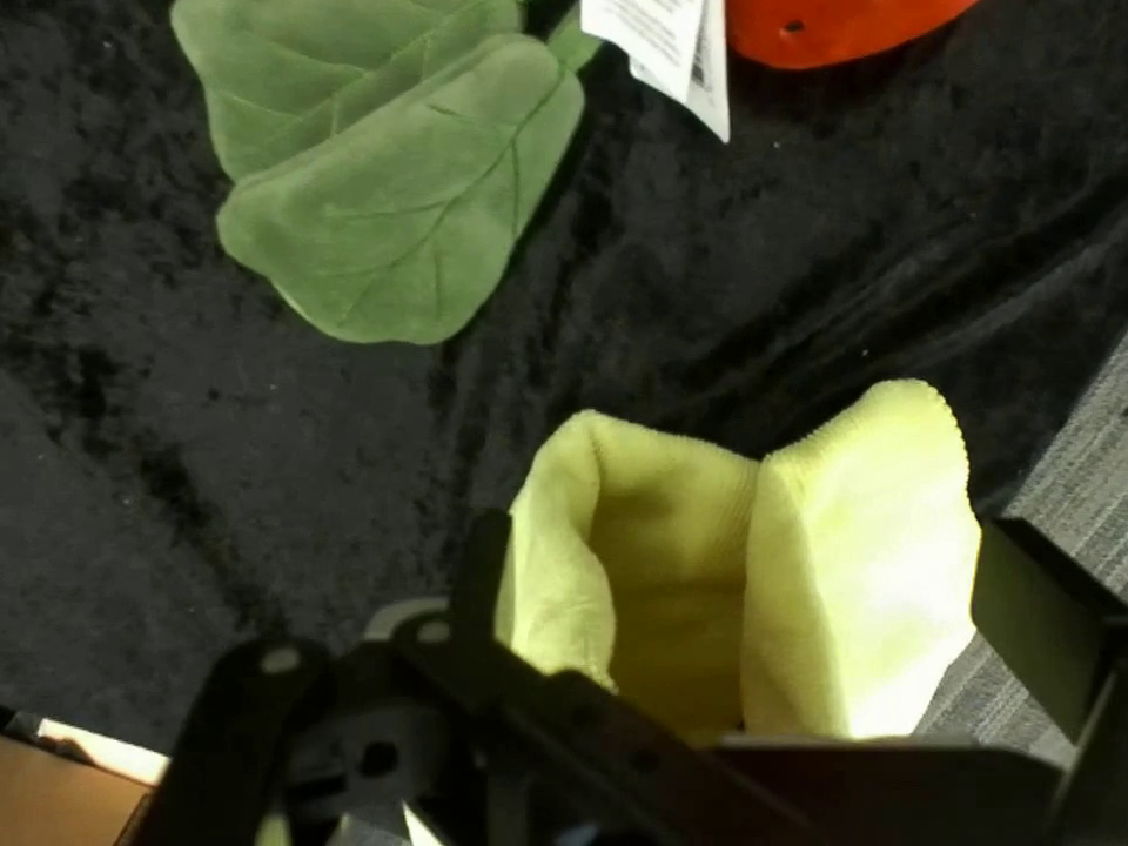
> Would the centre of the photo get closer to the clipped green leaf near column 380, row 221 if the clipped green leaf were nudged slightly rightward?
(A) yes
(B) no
(A) yes
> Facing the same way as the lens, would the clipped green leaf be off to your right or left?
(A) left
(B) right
(A) left
